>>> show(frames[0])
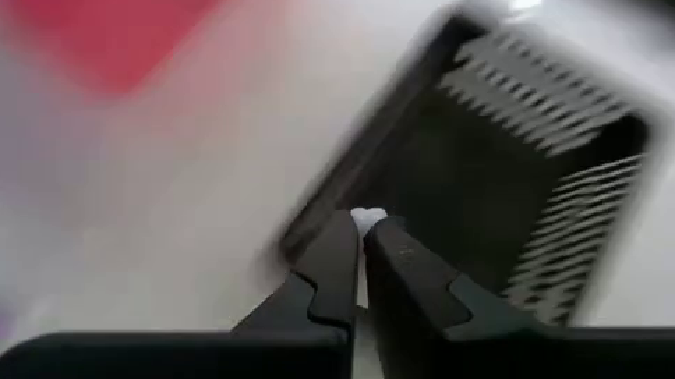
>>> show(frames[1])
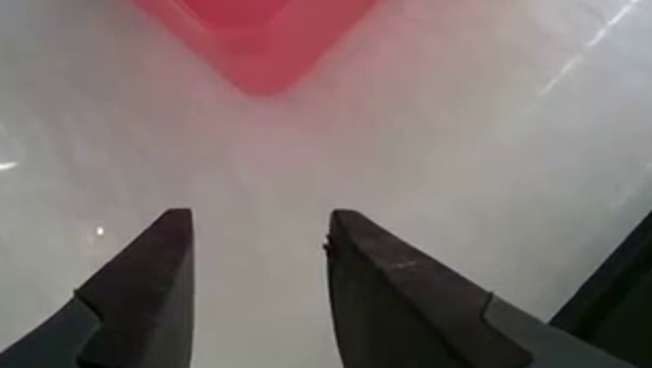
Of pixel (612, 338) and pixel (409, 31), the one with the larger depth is pixel (409, 31).
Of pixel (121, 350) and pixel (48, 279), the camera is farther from pixel (48, 279).
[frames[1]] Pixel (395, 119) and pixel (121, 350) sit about 8.5in from each other.
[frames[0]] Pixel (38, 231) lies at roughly 8.9in from the camera.
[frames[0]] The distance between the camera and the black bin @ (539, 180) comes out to 9.7in.
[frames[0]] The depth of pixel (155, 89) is 9.9in.
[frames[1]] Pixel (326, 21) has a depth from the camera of 9.8in.
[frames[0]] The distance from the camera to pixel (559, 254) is 8.2in.
